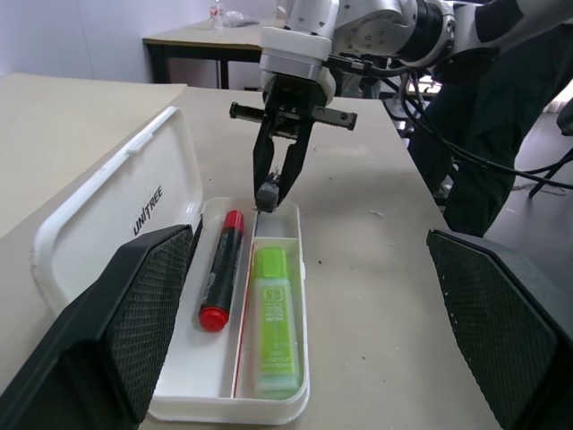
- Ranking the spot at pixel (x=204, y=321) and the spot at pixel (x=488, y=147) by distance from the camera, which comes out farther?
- The spot at pixel (x=488, y=147).
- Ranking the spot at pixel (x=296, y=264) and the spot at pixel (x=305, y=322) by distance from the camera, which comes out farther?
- The spot at pixel (x=296, y=264).
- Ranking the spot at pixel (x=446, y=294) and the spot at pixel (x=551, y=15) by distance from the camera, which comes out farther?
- The spot at pixel (x=551, y=15).
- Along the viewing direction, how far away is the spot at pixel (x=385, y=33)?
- Around 301mm.
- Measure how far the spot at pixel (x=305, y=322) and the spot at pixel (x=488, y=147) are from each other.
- Around 858mm.
